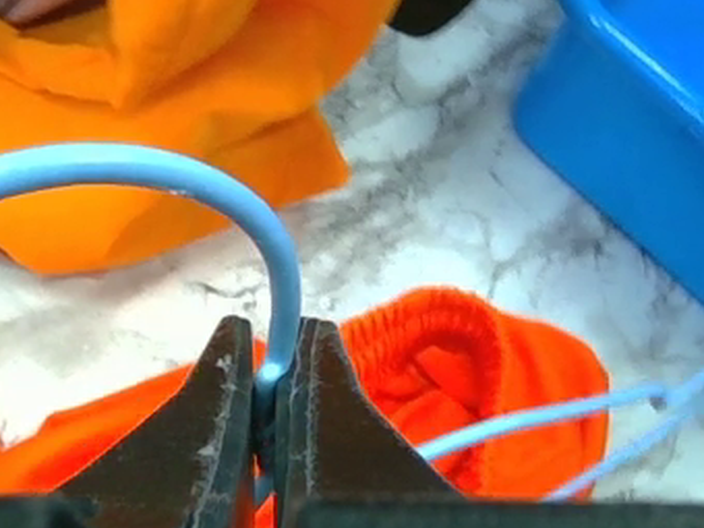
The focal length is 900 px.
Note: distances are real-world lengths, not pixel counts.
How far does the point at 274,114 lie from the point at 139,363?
134mm

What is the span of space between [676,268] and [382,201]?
0.172 metres

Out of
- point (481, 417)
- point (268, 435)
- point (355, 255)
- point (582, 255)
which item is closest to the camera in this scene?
point (268, 435)

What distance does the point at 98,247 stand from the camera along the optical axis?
1.184ft

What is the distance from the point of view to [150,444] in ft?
0.300

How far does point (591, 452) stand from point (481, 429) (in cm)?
6.5

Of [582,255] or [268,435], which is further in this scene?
[582,255]

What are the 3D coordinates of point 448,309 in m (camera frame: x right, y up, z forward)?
(0.038, -0.018, 0.356)

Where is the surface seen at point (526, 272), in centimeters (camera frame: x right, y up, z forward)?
(9.5, -0.4, 49.4)

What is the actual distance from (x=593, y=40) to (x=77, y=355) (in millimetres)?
274

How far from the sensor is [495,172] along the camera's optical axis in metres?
0.514

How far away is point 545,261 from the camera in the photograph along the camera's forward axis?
500 millimetres

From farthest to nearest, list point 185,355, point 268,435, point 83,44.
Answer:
point 185,355, point 83,44, point 268,435

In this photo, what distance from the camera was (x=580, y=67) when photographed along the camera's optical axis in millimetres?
447

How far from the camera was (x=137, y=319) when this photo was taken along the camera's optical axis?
41.6 centimetres

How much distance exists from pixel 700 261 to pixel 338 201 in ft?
0.653

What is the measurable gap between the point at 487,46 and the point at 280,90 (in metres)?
0.236

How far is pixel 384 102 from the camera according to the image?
509 mm

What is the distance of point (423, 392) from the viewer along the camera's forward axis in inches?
14.54

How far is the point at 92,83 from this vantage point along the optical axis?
1.063 ft

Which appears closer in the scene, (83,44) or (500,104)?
(83,44)

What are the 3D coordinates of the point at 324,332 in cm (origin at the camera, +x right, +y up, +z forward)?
(-0.4, -1.0, 13.5)

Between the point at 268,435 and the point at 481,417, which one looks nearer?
the point at 268,435
